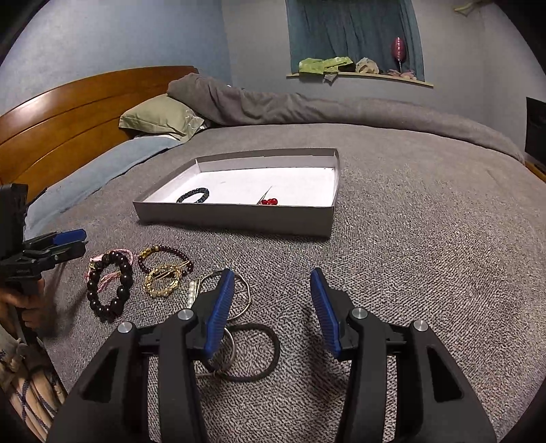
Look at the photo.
Input: So which is further, the spot at (x=143, y=139) or the spot at (x=434, y=189)?
Output: Probably the spot at (x=143, y=139).
Input: So which is further, the spot at (x=124, y=73) or the spot at (x=279, y=368)?
Output: Probably the spot at (x=124, y=73).
Input: So which is further, the spot at (x=309, y=332) or the spot at (x=360, y=169)?
Output: Probably the spot at (x=360, y=169).
Input: Estimate depth: the spot at (x=203, y=383). In mm, please.
Output: 110 millimetres, roughly.
Input: Please give distance of the spot at (x=279, y=368) from the spot at (x=360, y=169). In mm, please.
Output: It's about 335 millimetres.
